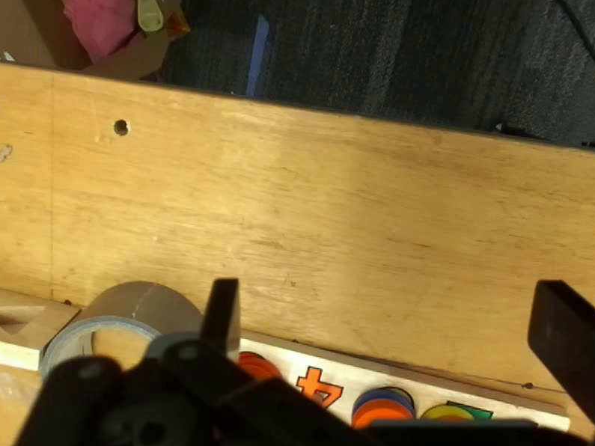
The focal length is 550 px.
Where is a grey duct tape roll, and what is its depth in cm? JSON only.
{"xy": [143, 308], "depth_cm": 30.8}
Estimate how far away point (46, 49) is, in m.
0.982
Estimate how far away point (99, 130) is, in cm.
31.5
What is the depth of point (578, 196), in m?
0.297
